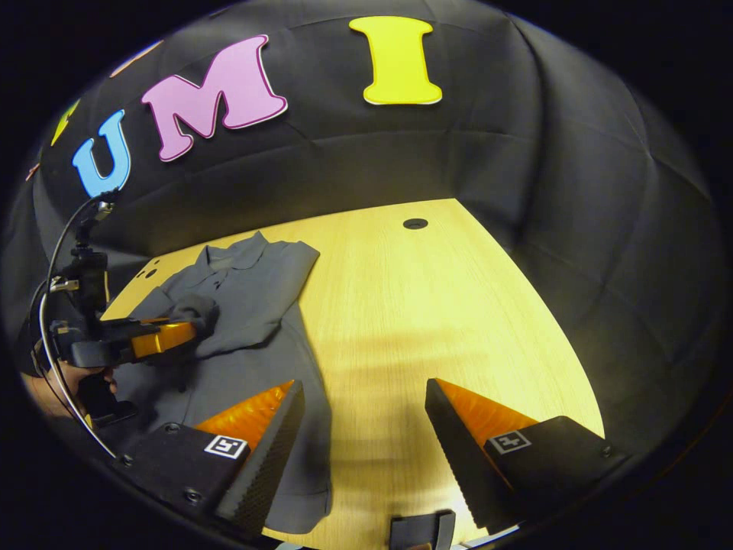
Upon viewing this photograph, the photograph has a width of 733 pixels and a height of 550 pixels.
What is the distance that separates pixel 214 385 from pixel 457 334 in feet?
0.93

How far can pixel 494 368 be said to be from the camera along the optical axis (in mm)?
199

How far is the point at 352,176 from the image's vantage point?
1.747ft

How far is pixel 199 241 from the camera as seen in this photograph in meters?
0.65

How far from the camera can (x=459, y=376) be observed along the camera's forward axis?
0.20 metres

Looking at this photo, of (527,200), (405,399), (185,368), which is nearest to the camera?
(405,399)

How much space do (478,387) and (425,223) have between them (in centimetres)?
37.5

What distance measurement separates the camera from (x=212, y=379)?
22.5 cm

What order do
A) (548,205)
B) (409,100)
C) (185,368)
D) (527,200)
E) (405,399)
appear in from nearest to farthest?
(405,399), (185,368), (409,100), (548,205), (527,200)

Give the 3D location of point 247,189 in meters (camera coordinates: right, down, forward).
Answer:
(-0.296, -0.244, 0.529)

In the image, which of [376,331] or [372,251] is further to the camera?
[372,251]

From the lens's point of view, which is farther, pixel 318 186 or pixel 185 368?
pixel 318 186

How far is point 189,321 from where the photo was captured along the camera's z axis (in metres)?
0.25

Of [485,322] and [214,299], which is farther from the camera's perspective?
[214,299]

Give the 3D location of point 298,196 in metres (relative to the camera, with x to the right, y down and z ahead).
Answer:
(-0.166, -0.222, 0.566)

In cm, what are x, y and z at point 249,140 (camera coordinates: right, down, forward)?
(-25.3, -33.8, 42.0)

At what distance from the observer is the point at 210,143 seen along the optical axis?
400 mm

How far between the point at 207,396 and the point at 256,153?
21.04 inches

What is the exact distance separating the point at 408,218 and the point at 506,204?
283 millimetres

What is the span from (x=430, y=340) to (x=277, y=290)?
21.9 cm

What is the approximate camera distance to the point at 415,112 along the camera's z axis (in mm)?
406

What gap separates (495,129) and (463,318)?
51.4 centimetres

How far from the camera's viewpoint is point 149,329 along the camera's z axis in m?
0.17
